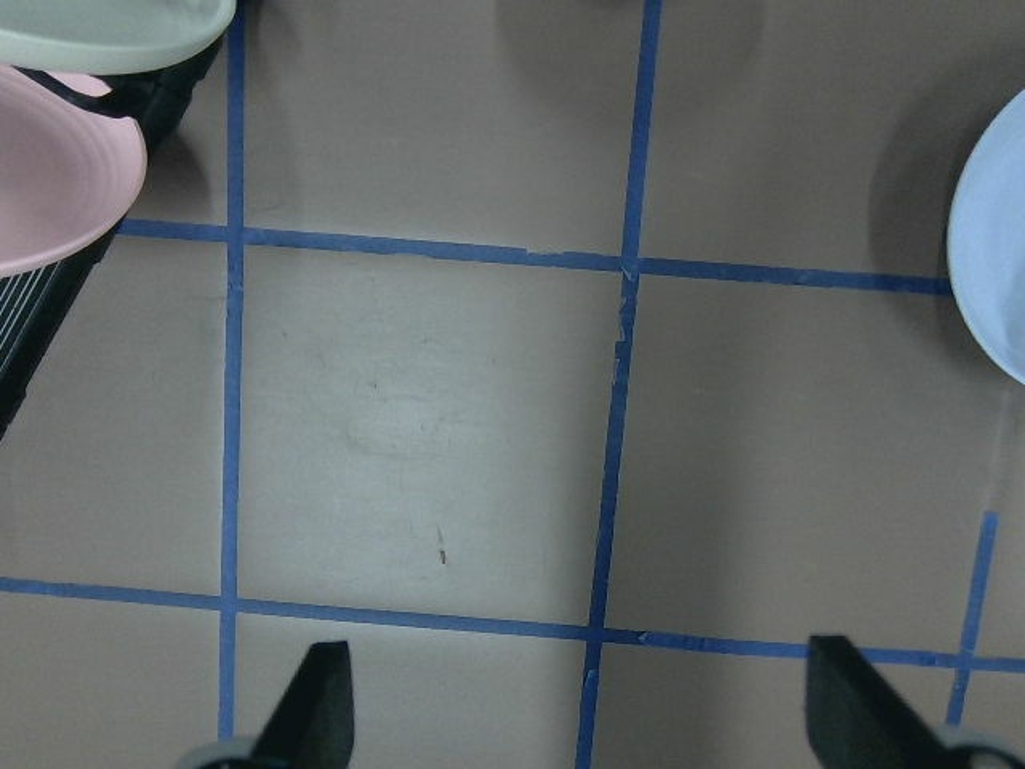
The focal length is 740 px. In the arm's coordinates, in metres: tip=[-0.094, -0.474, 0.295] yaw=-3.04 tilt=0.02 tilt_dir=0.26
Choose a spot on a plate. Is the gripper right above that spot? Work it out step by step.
Plate: at (72, 164)
Where the gripper would land: (550, 422)
Gap right in the image ≈ -0.262 m
Gap up in the image ≈ 0.155 m
Image right, in the arm's axes = (cos(yaw), sin(yaw)) = (cos(-3.04), sin(-3.04)) = (-0.995, -0.101)
Image up, in the arm's axes = (-sin(yaw), cos(yaw)) = (0.101, -0.995)
Move = gap right × image right + gap up × image up = -0.262 × (-0.995, -0.101) + 0.155 × (0.101, -0.995) = (0.276, -0.128) m
Target = tip + move = (-0.094, -0.474) + (0.276, -0.128) = (0.182, -0.602) m
Length of the move = √(0.276² + (-0.128)²) = 0.304 m
Lined up (within 0.02 m)? 0.304 ≥ 0.02, so no
